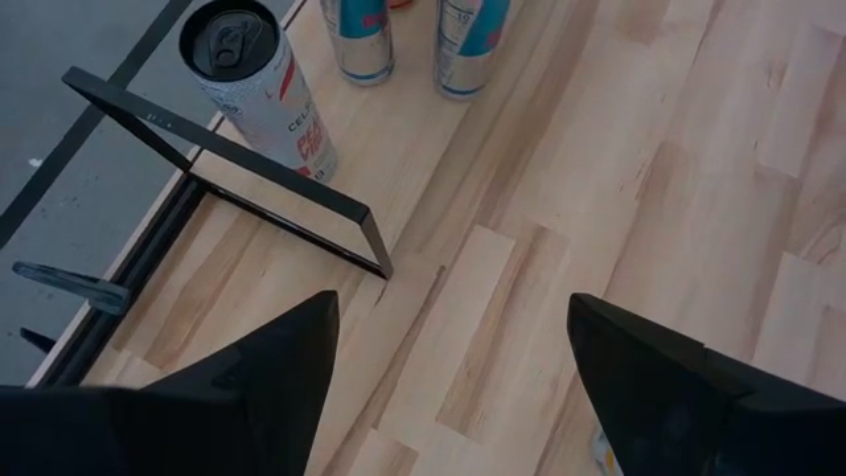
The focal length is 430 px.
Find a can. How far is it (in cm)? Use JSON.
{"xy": [235, 52], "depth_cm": 22.8}
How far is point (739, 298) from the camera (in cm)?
39.2
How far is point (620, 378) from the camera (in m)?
0.086
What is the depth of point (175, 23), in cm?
151.1
